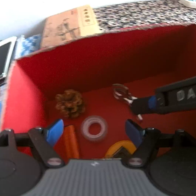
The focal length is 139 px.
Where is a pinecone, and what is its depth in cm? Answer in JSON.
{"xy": [70, 103], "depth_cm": 21.6}
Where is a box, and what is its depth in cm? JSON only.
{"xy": [26, 93], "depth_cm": 19.3}
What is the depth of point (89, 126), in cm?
22.1
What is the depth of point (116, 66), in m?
0.219
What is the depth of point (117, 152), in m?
0.178
